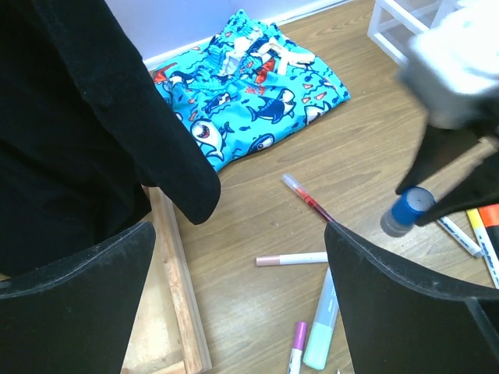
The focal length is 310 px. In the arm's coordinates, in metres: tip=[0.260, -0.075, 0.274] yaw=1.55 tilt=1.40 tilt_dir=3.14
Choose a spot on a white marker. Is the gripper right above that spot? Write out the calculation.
White marker: pixel (314, 257)
Going straight down, the gripper lands at: (266, 311)
Offset right in the image ≈ 0.064 m
Offset up in the image ≈ 0.064 m
Image right, in the arm's axes = (cos(yaw), sin(yaw)) = (cos(1.55), sin(1.55)) = (0.021, 1.000)
Image up, in the arm's axes = (-sin(yaw), cos(yaw)) = (-1.000, 0.021)
Move = offset right × image right + offset up × image up = 0.064 × (0.021, 1.000) + 0.064 × (-1.000, 0.021) = (-0.063, 0.065) m
Target = tip + move = (0.260, -0.075) + (-0.063, 0.065) = (0.197, -0.010) m
Distance to move = √((-0.063)² + 0.065²) = 0.091 m
Lined up (within 0.02 m)? 0.091 ≥ 0.02, so no
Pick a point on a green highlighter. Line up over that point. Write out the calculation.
Green highlighter: pixel (324, 319)
Going straight down, the gripper lands at: (266, 311)
Offset right in the image ≈ 0.067 m
Offset up in the image ≈ -0.012 m
Image right, in the arm's axes = (cos(yaw), sin(yaw)) = (cos(1.55), sin(1.55)) = (0.021, 1.000)
Image up, in the arm's axes = (-sin(yaw), cos(yaw)) = (-1.000, 0.021)
Move = offset right × image right + offset up × image up = 0.067 × (0.021, 1.000) + (-0.012) × (-1.000, 0.021) = (0.013, 0.067) m
Target = tip + move = (0.260, -0.075) + (0.013, 0.067) = (0.273, -0.008) m
Distance to move = √(0.013² + 0.067²) = 0.068 m
Lined up before the move (within 0.02 m)? 0.068 ≥ 0.02, so no
